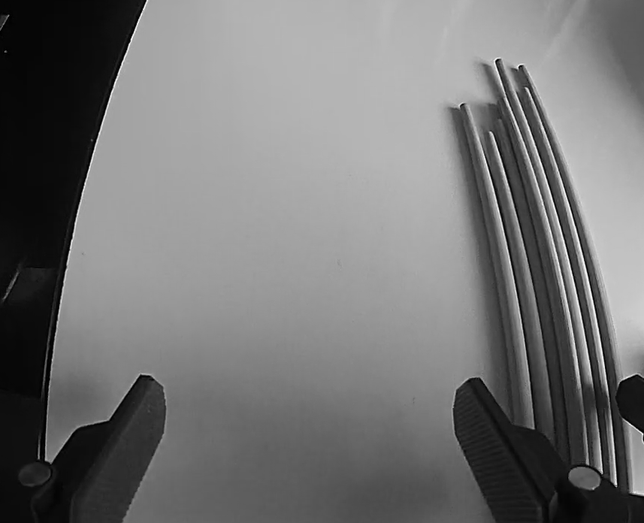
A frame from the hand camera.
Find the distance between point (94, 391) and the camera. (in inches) 5.8
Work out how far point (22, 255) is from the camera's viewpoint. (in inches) 6.5
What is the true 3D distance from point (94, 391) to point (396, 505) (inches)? 4.5
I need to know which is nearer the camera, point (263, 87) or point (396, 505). point (396, 505)
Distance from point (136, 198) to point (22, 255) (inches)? 2.2
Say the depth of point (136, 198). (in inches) 7.0
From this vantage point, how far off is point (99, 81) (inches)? 8.0
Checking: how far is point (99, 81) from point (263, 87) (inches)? 3.4
